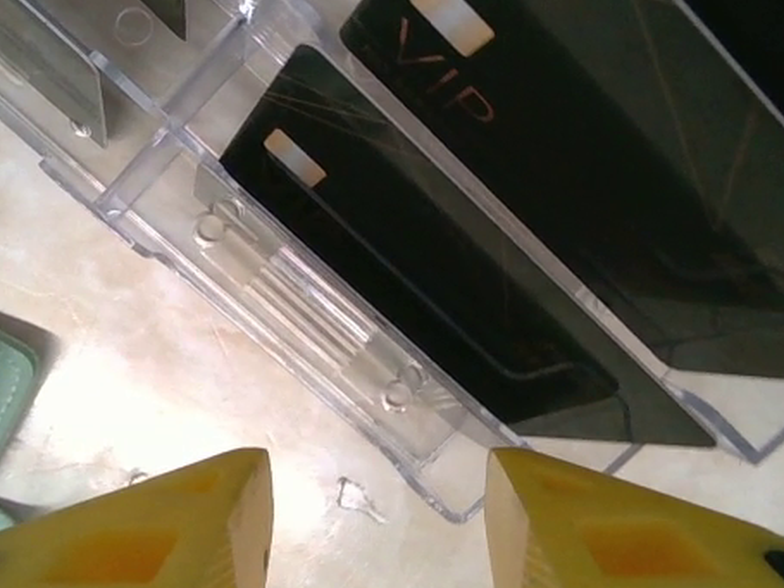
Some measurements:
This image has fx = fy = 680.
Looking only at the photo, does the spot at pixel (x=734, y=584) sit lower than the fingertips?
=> Yes.
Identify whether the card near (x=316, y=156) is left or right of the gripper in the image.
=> The answer is left.
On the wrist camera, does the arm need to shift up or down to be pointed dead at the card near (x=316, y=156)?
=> Move the hand up.
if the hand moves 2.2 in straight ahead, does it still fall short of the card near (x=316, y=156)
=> No.
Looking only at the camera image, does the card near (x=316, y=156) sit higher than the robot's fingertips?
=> Yes.
